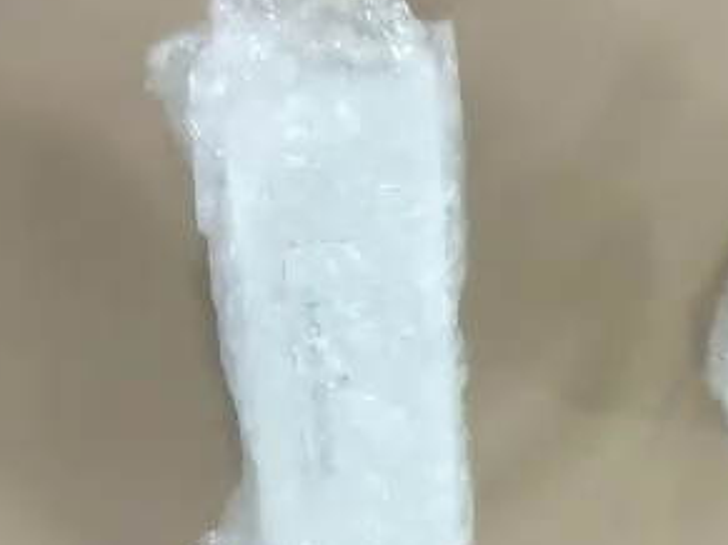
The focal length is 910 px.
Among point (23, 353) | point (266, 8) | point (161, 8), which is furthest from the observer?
point (23, 353)

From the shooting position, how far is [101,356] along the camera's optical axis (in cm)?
28.1

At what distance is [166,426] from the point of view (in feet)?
0.948

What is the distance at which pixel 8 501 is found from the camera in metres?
0.294

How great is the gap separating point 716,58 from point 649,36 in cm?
2.4

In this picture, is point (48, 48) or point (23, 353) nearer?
point (48, 48)

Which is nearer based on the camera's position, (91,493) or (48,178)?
(48,178)

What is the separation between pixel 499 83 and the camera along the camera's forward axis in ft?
0.869

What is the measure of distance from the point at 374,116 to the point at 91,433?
6.31 inches

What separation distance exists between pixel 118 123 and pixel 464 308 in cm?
12.0

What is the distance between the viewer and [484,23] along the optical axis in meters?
0.260

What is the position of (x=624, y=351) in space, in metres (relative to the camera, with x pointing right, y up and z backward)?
(0.086, -0.025, -0.291)

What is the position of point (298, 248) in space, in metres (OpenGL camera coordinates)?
(-0.014, 0.005, -0.197)

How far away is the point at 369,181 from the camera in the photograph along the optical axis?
0.635 feet

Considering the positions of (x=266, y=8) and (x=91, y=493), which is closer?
(x=266, y=8)

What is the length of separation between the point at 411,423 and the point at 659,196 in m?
0.122

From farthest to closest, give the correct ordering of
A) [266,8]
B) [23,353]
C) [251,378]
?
[23,353]
[251,378]
[266,8]

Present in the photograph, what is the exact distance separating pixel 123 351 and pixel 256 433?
9.0cm

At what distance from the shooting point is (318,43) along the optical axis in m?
0.184

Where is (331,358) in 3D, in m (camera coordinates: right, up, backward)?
(-0.007, -0.019, -0.205)

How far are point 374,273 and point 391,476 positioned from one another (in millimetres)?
51

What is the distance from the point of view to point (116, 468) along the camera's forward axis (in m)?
0.292

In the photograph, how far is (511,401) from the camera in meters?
0.294
